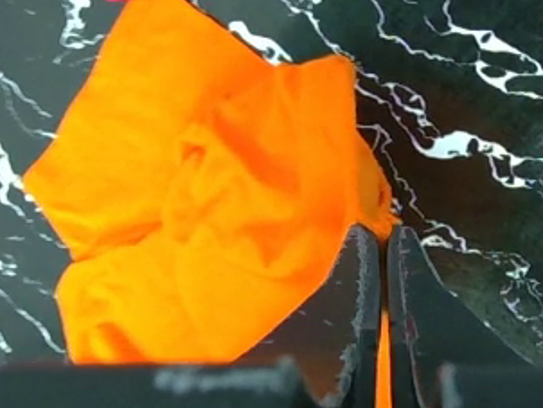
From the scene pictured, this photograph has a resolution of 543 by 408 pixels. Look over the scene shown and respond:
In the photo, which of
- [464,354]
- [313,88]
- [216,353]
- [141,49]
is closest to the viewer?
[464,354]

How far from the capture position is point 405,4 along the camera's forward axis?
393 mm

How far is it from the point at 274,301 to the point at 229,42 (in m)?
0.159

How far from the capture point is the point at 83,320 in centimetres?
48.5

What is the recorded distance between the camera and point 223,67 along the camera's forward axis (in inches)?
17.29

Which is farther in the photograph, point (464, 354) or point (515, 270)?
point (515, 270)

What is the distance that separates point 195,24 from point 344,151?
0.151m

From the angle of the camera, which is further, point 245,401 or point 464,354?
point 464,354

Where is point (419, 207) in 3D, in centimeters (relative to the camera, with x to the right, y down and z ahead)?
(8.6, 0.2, 40.3)

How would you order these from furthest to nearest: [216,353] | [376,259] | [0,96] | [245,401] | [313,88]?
[0,96] > [216,353] > [313,88] > [376,259] > [245,401]

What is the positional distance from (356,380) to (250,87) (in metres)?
0.363

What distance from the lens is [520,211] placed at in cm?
38.1

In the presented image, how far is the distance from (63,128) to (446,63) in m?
0.255

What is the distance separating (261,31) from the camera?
1.407ft

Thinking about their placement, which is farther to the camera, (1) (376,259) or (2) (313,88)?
(2) (313,88)

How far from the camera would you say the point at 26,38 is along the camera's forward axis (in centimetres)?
49.3

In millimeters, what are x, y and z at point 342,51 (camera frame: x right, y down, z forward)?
(42, -90, 411)

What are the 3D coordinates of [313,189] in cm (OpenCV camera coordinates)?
(2.3, -0.8, 37.0)

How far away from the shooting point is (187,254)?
1.405 feet

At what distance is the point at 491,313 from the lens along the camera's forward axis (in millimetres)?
394

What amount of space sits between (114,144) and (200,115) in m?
0.066

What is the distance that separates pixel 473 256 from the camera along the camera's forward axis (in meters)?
0.394

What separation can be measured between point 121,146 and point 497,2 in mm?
252
